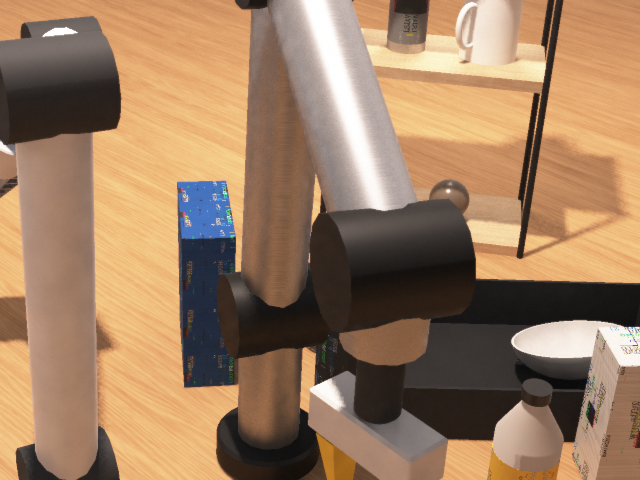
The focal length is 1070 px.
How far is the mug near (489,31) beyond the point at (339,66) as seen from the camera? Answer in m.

0.74 m

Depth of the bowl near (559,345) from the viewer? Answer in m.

1.45 m

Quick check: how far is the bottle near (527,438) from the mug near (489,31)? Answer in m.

0.74 m

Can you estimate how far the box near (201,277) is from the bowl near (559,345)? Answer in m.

0.51 m

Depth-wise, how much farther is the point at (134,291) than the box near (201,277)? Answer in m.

0.27 m

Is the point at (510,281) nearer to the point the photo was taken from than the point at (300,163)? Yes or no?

no

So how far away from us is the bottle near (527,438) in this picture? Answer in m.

1.06 m

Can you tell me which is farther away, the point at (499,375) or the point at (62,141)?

the point at (499,375)

